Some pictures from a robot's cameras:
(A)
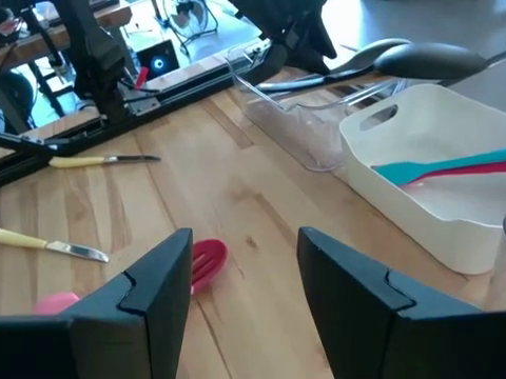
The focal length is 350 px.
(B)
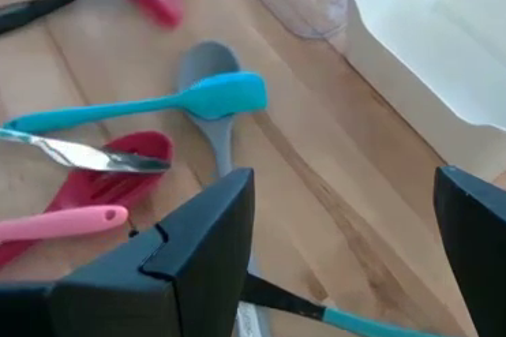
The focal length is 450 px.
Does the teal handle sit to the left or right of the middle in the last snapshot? left
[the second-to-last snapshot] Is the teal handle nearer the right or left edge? right
